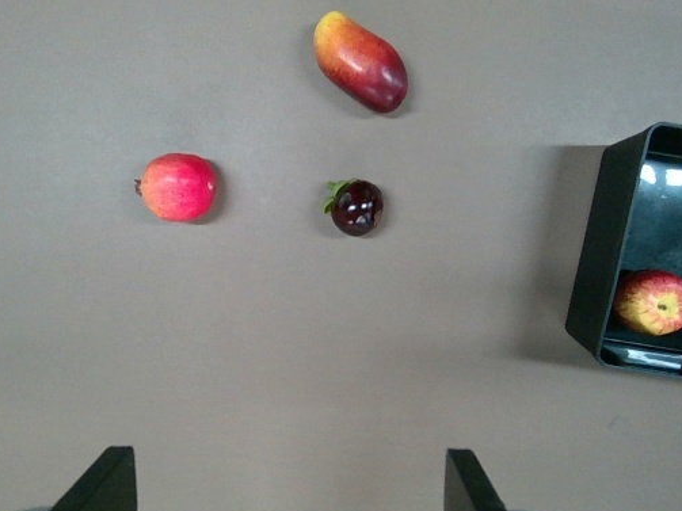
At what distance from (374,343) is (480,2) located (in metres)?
0.40

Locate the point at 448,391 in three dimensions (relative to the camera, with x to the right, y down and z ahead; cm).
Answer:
(13.0, 16.5, 63.7)

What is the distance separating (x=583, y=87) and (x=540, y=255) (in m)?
0.19

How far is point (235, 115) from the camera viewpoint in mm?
606

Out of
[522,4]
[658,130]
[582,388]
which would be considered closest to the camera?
[658,130]

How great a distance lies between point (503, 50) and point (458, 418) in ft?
1.41

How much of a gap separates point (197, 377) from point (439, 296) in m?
0.31

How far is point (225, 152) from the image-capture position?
2.002 feet

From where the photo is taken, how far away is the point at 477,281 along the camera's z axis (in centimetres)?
62.4

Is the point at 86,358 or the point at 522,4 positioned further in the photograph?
the point at 86,358

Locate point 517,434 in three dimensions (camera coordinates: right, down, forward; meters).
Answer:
(0.216, 0.220, 0.642)

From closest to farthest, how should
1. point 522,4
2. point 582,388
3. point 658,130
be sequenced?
point 658,130, point 522,4, point 582,388

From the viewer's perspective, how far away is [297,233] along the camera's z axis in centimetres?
61.9

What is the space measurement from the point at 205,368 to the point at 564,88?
0.53 meters

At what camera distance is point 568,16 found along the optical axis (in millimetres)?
594

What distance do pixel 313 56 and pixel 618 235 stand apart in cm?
37.5

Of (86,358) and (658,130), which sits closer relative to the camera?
(658,130)

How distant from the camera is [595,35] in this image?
59.6 centimetres

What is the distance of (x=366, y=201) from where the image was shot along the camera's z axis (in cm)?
56.5

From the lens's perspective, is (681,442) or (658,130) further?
(681,442)

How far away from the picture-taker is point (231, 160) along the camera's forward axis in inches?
24.07

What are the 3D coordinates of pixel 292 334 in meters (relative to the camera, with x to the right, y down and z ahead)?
(-0.059, 0.095, 0.631)

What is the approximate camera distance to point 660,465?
0.64m
